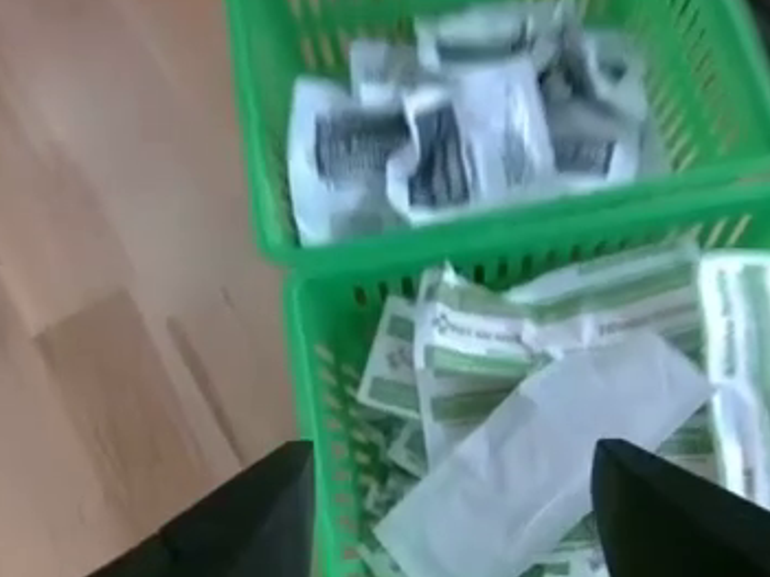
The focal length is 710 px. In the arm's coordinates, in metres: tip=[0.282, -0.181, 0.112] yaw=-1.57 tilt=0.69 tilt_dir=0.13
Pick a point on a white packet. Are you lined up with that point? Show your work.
White packet: pixel (499, 501)
Spot straight below the gripper: (467, 511)
Gap right in the picture ≈ 0.008 m
Gap up in the picture ≈ 0.002 m
Picture right, in the arm's axes = (cos(yaw), sin(yaw)) = (cos(-1.57), sin(-1.57)) = (0.001, -1.000)
Picture up, in the arm's axes = (-sin(yaw), cos(yaw)) = (1.000, 0.001)
Move = gap right × picture right + gap up × picture up = 0.008 × (0.001, -1.000) + 0.002 × (1.000, 0.001) = (0.002, -0.008) m
Target = tip + move = (0.282, -0.181) + (0.002, -0.008) = (0.284, -0.189) m
Length of the move = √(0.002² + (-0.008)²) = 0.008 m
Lined up (within 0.02 m)? 0.008 < 0.02, so yes
